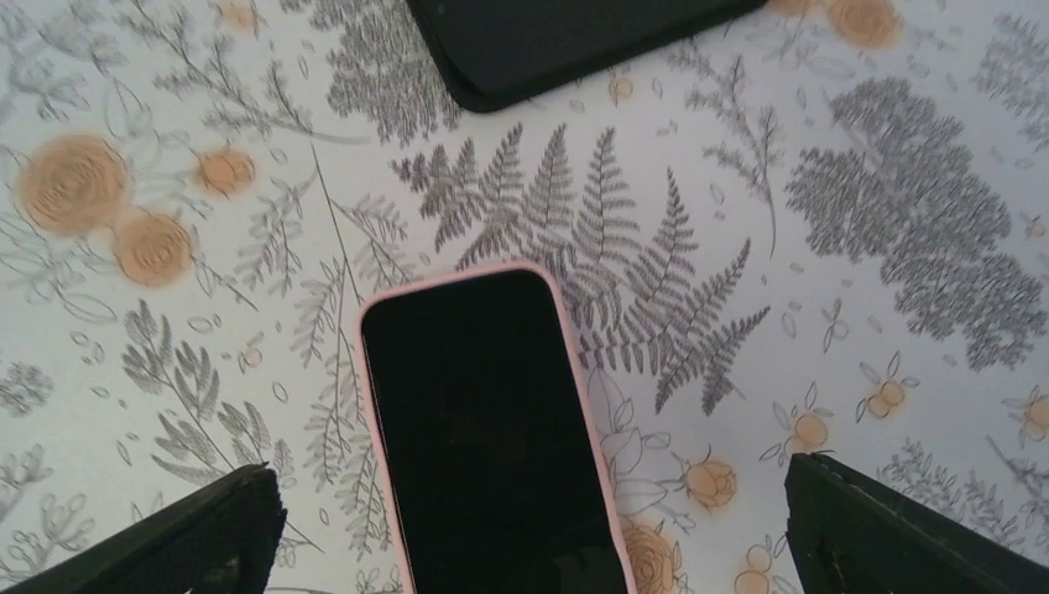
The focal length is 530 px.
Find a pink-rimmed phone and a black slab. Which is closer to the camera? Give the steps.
Pink-rimmed phone: at (489, 433), depth ≈ 18.4 cm
Black slab: at (570, 42), depth ≈ 21.4 cm
Compare the depths: 18.4 < 21.4
Answer: pink-rimmed phone
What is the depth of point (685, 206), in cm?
21.4
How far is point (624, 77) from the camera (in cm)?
22.1
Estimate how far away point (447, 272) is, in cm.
20.4
